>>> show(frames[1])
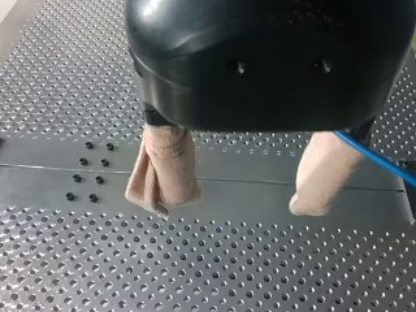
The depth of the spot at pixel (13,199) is 0.526 metres.
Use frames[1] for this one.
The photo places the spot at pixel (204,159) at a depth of 0.568 metres.
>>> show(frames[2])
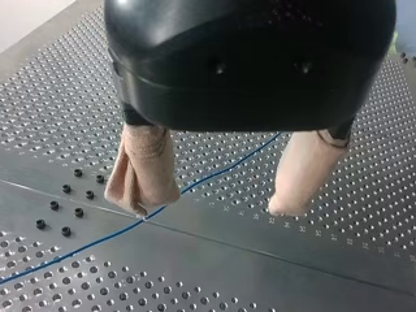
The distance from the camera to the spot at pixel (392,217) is 0.542 metres.
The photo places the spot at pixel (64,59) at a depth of 0.722 metres.
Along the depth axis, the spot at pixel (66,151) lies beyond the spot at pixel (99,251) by 0.111 metres.
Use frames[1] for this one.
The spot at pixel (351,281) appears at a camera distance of 0.447 metres.
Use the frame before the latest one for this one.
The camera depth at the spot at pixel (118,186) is 0.537 metres.
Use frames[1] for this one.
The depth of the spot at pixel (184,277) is 0.453 metres.
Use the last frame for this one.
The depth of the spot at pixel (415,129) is 0.724 metres.
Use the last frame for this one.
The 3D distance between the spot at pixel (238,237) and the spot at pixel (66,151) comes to 0.260 metres.
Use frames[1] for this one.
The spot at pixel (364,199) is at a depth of 0.519 metres.
